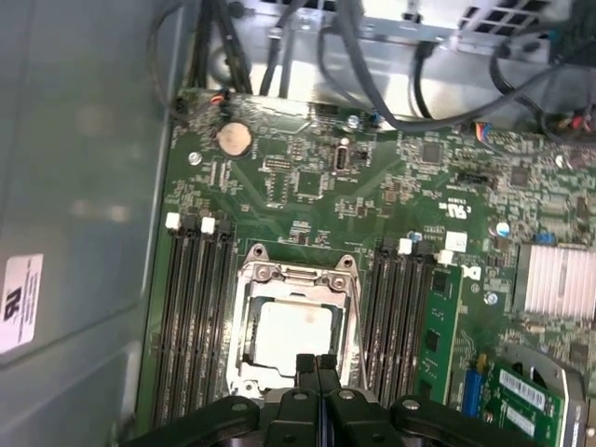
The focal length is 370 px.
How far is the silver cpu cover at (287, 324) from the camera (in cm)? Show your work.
Actual span: about 7.7 cm
Edges: (233, 318), (357, 333)
Span in pixels = sqrt((357 - 233)^2 + (333 - 318)^2) = 125 px
Depth = focal length * actual span / span in pixels = 370 * 7.7 / 125 = 22.8 cm
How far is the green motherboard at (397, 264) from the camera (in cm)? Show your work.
Actual span: about 22.9 cm
Edges: (155, 264), (532, 264)
Span in pixels = 532 - 155 = 377 px
Depth = focal length * actual span / span in pixels = 370 * 22.9 / 377 = 22.5 cm
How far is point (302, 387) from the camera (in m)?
0.119
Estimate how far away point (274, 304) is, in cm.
22.1
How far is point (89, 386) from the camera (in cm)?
17.4
